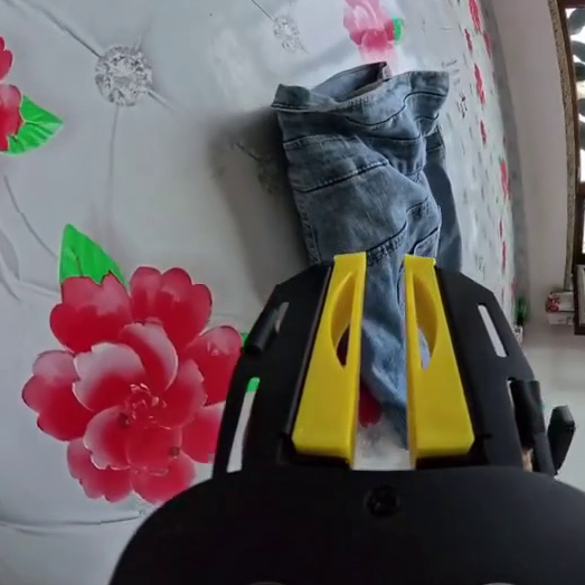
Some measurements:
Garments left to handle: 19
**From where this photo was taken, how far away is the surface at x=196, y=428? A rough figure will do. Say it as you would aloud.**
Eight inches.

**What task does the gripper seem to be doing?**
Handling a pair of jeans

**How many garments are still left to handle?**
19 garments

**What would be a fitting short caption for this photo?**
Gripper over denim on a floral surface

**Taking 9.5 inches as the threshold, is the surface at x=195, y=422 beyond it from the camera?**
No.

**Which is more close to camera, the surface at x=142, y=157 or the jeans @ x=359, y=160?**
The surface at x=142, y=157.

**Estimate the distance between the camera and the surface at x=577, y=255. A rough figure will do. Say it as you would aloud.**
Sixty-three inches.

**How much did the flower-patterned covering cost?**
The photo doesn't show what the covering cost.

